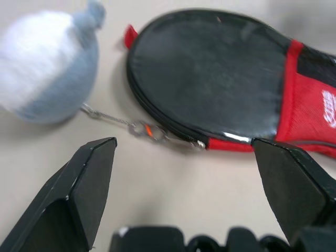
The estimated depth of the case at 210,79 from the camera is 187 mm.
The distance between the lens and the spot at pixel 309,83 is 193 mm.
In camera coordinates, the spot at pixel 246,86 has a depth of 186 mm.
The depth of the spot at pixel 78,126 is 168 mm.
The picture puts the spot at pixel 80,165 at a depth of 68 mm.
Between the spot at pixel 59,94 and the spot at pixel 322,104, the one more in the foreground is the spot at pixel 59,94.
